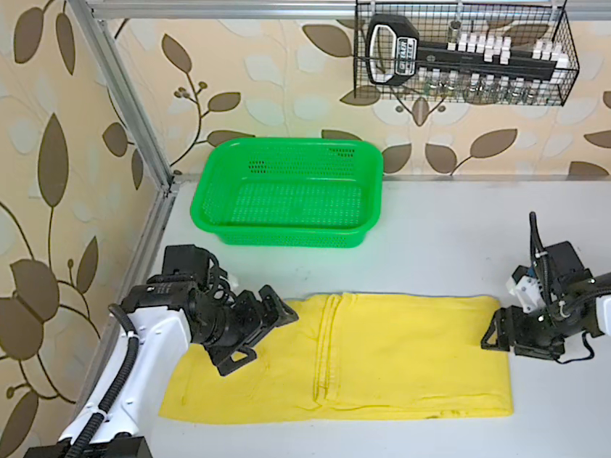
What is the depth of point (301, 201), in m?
1.18
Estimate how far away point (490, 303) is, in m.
1.00
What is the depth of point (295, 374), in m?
0.92
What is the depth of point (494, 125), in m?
1.16
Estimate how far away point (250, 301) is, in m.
0.76
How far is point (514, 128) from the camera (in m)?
1.17
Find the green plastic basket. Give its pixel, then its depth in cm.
(254, 191), 120.5 cm
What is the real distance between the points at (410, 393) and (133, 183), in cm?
74.8
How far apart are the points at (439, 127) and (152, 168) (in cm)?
65.2
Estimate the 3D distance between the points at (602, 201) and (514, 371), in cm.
51.3
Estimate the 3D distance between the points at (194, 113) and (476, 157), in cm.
62.8
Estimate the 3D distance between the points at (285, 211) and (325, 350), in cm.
35.1
